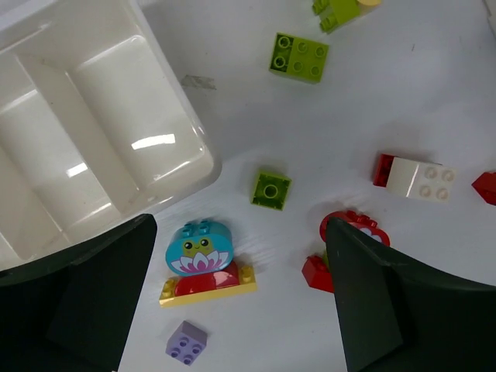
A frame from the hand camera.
Operator: Working right-to-left across the frame, which of the lime green plastic brick @ (x=298, y=57) and the purple brick @ (x=187, y=344) gets handled last, the lime green plastic brick @ (x=298, y=57) or the purple brick @ (x=187, y=344)?
Robot: The purple brick
Operator: If the robot's rightward approach in the camera view was meant to end in line with the purple brick @ (x=187, y=344), which error did it make, overshot or stopped short?
Robot: Overshot
